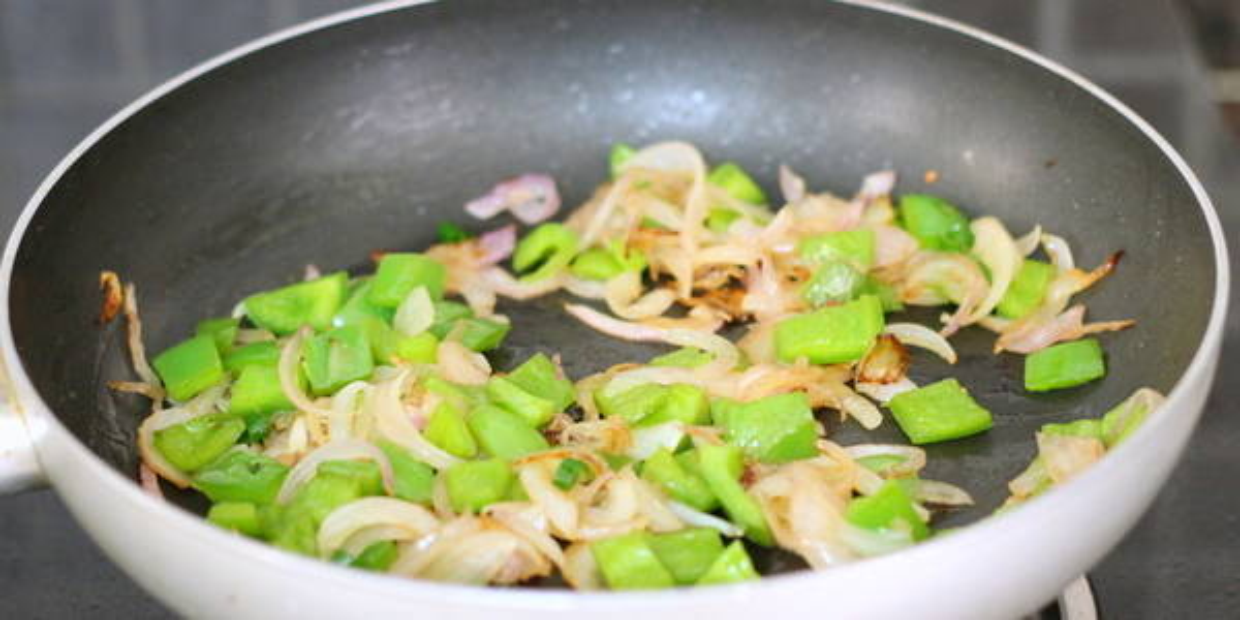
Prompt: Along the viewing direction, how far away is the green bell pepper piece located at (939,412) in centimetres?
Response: around 54 cm

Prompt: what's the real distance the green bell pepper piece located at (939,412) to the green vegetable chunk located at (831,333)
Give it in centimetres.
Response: around 3 cm

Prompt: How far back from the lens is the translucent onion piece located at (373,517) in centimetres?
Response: around 49 cm

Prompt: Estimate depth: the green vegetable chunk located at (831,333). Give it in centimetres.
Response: around 56 cm

